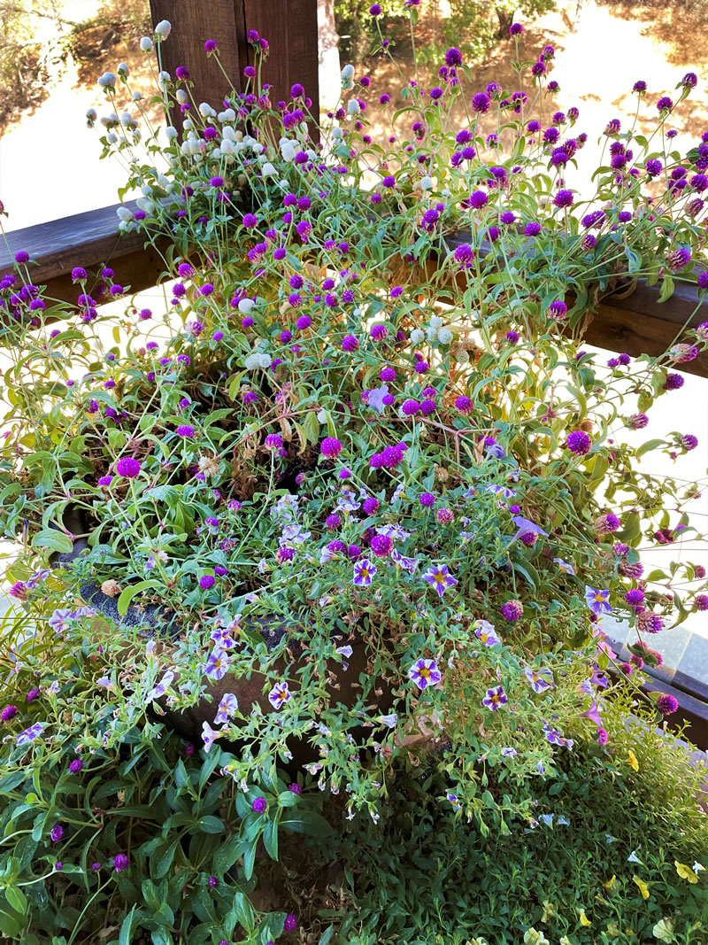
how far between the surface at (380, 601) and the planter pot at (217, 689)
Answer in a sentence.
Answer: They're about 17.5 cm apart.
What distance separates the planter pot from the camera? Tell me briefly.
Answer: Somewhere near 80.6 cm.
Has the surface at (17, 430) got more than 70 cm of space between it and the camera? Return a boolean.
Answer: true
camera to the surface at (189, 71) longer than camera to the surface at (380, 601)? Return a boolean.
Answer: true
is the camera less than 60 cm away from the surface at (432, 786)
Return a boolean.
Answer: false
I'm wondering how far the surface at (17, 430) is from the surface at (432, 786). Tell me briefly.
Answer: Close to 59.6 cm.
